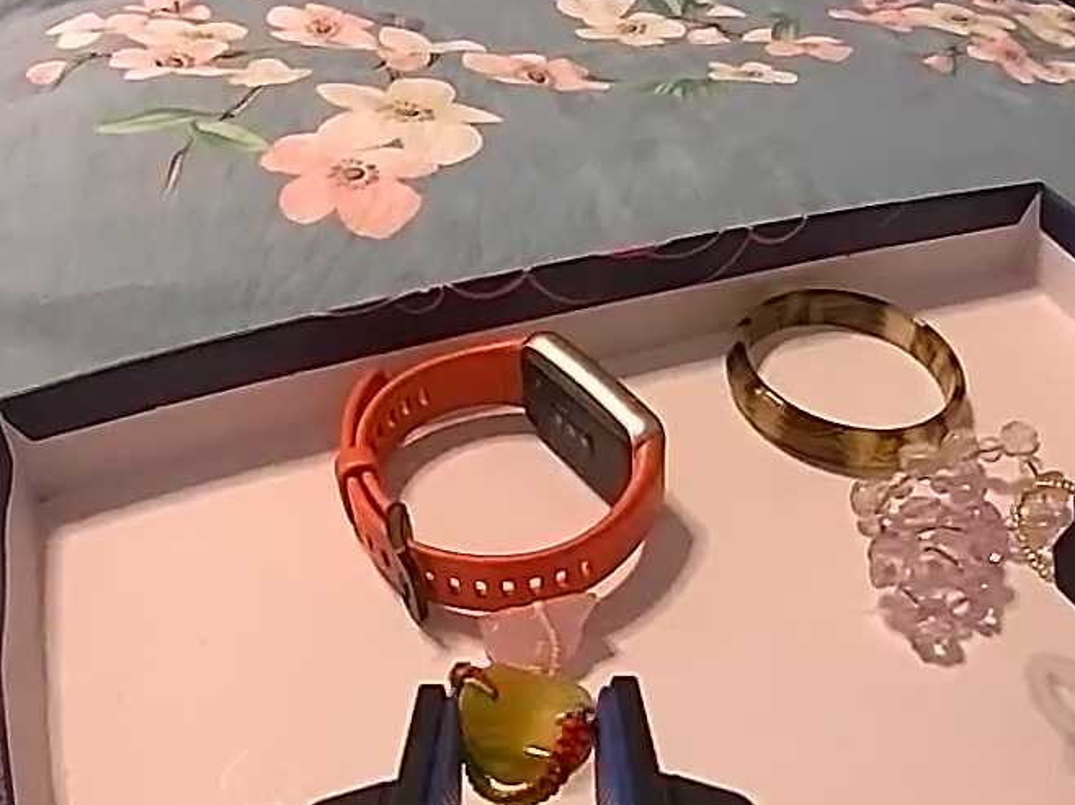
Query: With y measured upward from the image's bottom edge, which of the amber-green pendant or the orange watch comes first when sorting by y ascending?
Result: the amber-green pendant
Query: Towing the orange watch and the amber-green pendant away from the lens together, is the amber-green pendant the trailing one?
Result: yes
Query: Pulled directly away from the camera, would the amber-green pendant lead the way ahead of the orange watch?
Result: no
